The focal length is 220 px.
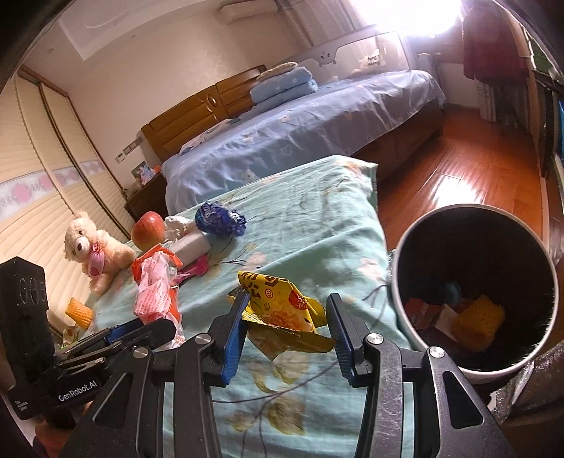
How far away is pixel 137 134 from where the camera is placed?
183.0 centimetres

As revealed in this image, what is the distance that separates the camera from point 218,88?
6.778 ft

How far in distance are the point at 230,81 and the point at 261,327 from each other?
9.634 ft

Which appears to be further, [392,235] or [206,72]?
[206,72]

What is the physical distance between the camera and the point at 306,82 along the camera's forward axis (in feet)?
4.585

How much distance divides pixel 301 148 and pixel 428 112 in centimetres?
107.7

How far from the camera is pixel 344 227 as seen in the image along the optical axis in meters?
0.233

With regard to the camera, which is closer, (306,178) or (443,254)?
(443,254)

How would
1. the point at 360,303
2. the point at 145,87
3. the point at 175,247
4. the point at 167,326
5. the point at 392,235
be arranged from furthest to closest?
the point at 145,87 → the point at 392,235 → the point at 175,247 → the point at 360,303 → the point at 167,326

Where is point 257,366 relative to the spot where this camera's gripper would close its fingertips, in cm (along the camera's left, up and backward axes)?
(2.5, -6.7, -2.9)

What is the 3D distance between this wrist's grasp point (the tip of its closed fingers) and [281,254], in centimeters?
12.0

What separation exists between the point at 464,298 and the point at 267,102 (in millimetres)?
1838

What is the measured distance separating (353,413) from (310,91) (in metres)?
1.886

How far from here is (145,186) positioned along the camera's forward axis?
183.6cm

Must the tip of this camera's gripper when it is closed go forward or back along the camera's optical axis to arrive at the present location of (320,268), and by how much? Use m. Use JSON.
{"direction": "forward", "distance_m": 0.073}

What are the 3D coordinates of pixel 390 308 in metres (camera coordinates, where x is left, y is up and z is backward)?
(-0.085, -0.054, -0.159)

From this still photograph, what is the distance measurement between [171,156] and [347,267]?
99.17 inches

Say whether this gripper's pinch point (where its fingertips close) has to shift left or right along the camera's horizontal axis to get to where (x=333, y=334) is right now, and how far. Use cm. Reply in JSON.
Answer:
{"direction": "right", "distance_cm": 2.2}

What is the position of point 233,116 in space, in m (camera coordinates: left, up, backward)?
(0.643, 1.535, -2.283)

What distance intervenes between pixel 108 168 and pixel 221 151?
226.4 centimetres

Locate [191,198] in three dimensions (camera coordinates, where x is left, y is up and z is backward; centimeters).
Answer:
(26.5, 12.0, -55.5)

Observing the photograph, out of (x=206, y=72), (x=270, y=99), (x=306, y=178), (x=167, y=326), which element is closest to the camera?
(x=167, y=326)

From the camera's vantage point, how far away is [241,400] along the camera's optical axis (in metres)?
0.137

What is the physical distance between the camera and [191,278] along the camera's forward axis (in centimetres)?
29.0

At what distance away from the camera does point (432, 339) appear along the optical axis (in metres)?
0.222

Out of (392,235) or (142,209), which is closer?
(392,235)

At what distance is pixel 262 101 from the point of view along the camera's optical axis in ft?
5.029
